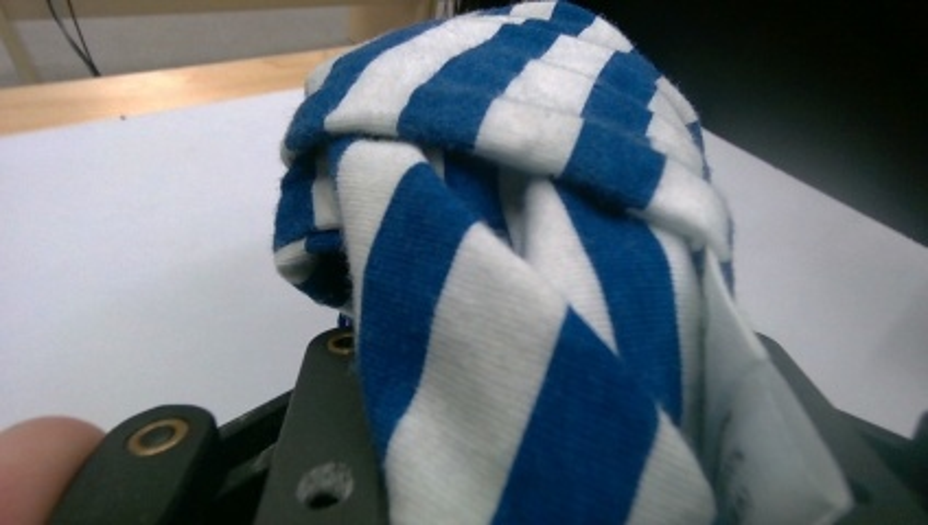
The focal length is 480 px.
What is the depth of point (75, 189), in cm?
23.8
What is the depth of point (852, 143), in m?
0.355
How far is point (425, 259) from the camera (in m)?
0.061
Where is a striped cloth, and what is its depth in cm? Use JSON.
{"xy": [504, 215], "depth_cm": 6.8}
